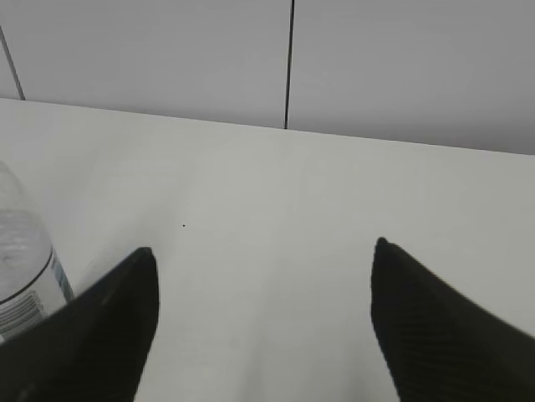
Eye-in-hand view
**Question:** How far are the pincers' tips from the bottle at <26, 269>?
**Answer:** 150 mm

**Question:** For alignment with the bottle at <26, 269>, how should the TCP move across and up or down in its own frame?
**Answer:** left: 119 mm / down: 51 mm

